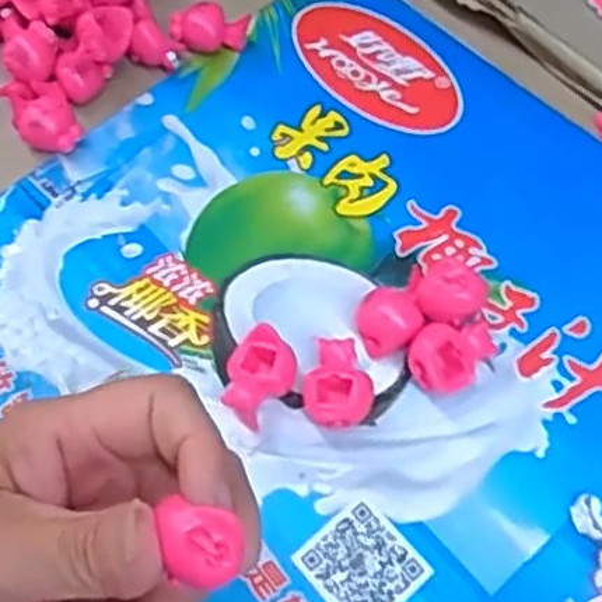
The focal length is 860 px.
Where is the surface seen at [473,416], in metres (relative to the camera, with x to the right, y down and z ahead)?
(0.064, 0.042, 0.340)

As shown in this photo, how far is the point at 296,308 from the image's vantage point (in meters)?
0.351

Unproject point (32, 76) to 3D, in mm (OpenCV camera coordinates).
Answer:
(-120, -101, 368)

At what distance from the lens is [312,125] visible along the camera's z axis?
393 mm

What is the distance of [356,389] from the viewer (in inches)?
12.73

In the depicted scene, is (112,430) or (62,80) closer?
(112,430)

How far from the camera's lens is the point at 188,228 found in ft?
1.203

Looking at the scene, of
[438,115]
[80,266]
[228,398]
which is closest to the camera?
[228,398]

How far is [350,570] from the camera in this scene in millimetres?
315

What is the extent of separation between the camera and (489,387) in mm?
346

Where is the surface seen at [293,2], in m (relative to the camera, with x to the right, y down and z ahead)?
(-0.004, -0.151, 0.423)

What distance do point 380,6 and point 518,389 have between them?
20.3 cm

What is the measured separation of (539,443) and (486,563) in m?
0.049

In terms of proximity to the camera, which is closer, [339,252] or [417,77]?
[339,252]

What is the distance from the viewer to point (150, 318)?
0.350m

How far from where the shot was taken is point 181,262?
36.0 cm

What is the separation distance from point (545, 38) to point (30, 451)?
293 mm

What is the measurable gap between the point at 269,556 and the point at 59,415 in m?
0.104

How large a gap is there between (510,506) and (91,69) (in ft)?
0.820

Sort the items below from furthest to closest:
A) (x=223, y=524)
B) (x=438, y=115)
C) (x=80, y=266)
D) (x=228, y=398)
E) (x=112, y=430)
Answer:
(x=438, y=115) > (x=80, y=266) > (x=228, y=398) > (x=112, y=430) > (x=223, y=524)

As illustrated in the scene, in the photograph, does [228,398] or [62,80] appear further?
[62,80]

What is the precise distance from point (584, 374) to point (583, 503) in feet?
0.164

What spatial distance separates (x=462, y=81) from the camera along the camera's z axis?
0.406 metres
